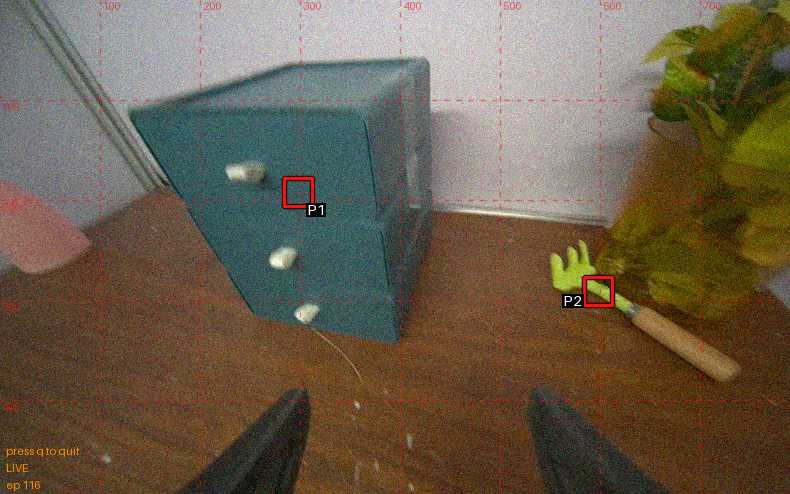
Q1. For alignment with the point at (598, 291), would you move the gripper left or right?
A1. right

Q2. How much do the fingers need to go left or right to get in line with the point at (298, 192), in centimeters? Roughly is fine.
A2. 9 left

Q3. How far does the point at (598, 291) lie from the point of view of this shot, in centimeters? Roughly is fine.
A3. 34

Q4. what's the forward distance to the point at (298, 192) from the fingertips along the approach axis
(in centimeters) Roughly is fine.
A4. 15

